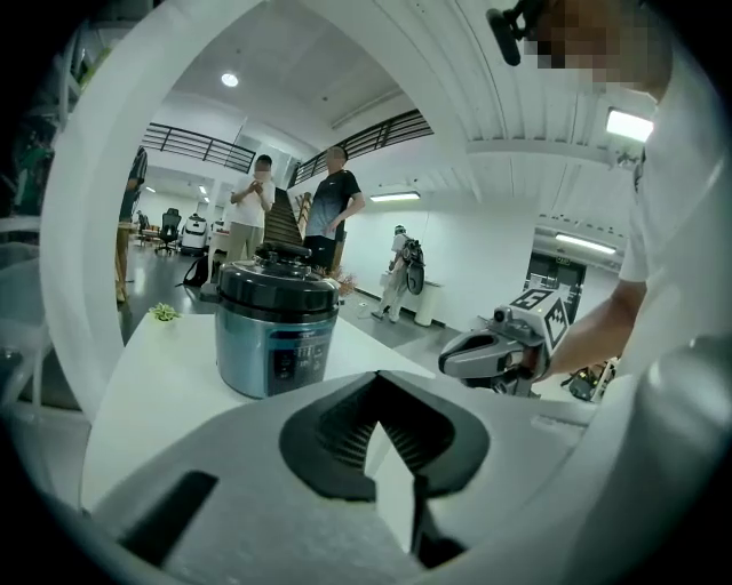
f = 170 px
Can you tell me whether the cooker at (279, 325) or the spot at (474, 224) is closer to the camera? I'd say the cooker at (279, 325).
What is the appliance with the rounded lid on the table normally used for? Cooking food
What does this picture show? A fisheye view from a gripper shows a white table with an electric cooker on it, a person holding another gripper device, and several people standing in a bright indoor space.
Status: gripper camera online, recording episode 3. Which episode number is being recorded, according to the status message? Episode 3
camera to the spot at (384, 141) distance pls Roughly 2.57 meters.
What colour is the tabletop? White
